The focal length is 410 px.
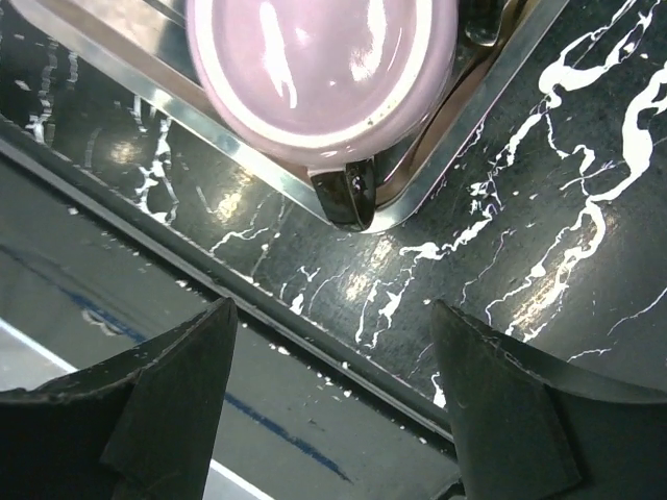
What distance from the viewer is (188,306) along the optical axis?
265 millimetres

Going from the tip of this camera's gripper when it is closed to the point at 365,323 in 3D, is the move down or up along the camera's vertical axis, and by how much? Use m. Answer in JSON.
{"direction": "down", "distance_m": 0.022}

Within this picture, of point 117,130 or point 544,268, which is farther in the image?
point 117,130

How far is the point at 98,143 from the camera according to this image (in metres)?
0.24

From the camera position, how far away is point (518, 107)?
188 millimetres

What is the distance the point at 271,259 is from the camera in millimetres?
243

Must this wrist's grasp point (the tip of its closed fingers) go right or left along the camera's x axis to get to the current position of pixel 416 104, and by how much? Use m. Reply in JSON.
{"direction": "right", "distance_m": 0.025}

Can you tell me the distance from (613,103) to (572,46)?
3.1 centimetres

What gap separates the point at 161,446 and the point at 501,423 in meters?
0.07

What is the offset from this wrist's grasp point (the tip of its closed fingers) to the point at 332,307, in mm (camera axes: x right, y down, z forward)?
(-1, 12, 95)

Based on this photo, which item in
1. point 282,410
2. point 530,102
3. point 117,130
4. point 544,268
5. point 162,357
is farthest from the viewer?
point 282,410

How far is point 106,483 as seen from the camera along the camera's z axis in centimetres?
6.9

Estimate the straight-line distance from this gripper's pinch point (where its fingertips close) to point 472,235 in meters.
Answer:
0.10

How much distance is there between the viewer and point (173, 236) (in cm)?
25.3

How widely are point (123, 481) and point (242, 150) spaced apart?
17.4cm

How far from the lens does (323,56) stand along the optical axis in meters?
0.12

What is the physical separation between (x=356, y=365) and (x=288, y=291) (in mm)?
63

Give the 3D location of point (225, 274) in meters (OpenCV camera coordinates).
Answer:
(-0.070, 0.012, 0.254)

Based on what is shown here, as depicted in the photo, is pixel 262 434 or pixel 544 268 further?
pixel 262 434

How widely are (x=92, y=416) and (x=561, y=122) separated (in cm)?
20.6

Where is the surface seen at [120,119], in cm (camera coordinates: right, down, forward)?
(-12.6, -7.8, 23.5)

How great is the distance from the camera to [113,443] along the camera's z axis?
0.224ft

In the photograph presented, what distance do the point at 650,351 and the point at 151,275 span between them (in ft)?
0.96

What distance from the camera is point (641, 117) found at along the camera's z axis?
17.8 centimetres

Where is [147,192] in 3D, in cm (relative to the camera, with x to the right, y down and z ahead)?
(-11.5, -3.8, 24.6)

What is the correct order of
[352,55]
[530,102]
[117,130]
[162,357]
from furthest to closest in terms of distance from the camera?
[117,130], [530,102], [352,55], [162,357]

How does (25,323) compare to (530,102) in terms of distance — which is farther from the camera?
(25,323)
